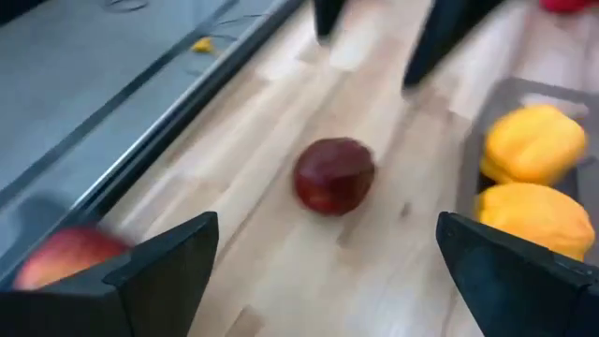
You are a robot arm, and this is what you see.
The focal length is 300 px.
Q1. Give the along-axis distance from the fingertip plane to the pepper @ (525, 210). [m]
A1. 0.123

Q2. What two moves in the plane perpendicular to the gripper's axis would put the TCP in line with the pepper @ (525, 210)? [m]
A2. 0.171 to the right and 0.057 down

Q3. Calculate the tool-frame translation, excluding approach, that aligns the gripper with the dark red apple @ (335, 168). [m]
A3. 0.020 to the right and 0.037 down

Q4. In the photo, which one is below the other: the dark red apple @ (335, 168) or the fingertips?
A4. the fingertips

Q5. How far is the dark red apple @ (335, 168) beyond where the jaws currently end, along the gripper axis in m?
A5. 0.166

